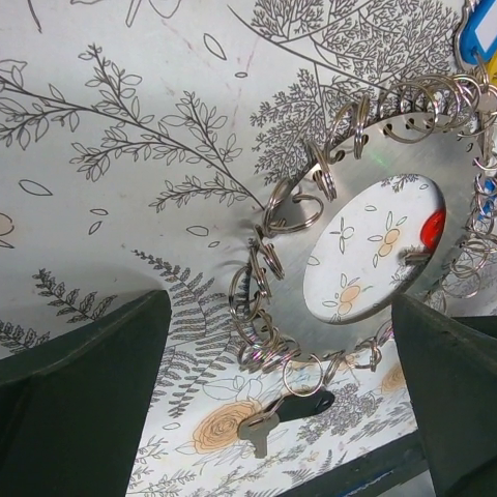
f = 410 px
Which is horizontally closer to the image's right edge, the silver key at pixel 255,429 or the red tag at pixel 432,230? Answer in JSON.
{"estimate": "the red tag"}
In Hebrew reading order, which of the red tag at pixel 432,230 or the silver key at pixel 255,429 would be read first? Answer in JSON.
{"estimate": "the red tag"}
If a banner gradually covered the image from the bottom up, which of the silver key at pixel 255,429 or the red tag at pixel 432,230 would be hidden first? Answer in JSON.
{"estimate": "the silver key"}
After exchanging the positions of the blue-tagged key at pixel 494,18 and the silver key at pixel 255,429, would the camera see the silver key at pixel 255,429 as the nearer of the two? Answer in JSON.
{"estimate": "yes"}
Suppose you stand behind the camera facing the same way. Which shoulder, right or left, is the blue-tagged key at pixel 494,18 farther from? Answer in JSON.
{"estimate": "left"}
